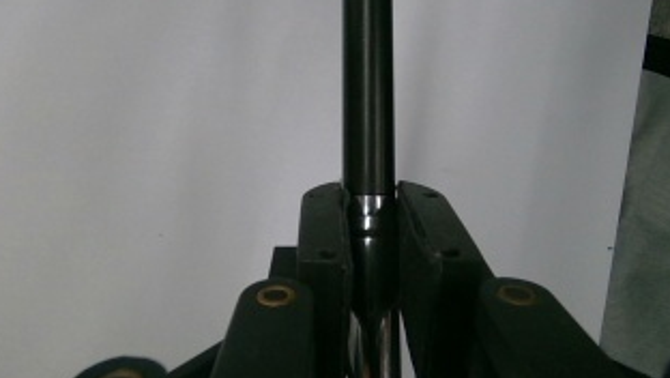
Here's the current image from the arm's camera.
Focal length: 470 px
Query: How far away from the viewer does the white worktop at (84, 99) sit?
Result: About 207 millimeters.
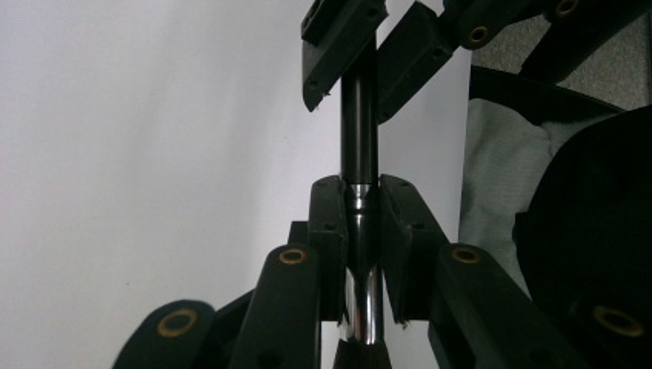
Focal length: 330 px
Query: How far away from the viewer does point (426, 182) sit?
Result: About 204 millimeters.
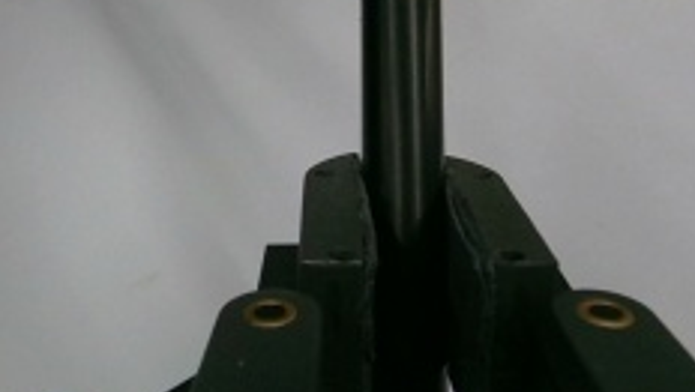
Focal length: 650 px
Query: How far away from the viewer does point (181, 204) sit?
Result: About 189 millimeters.
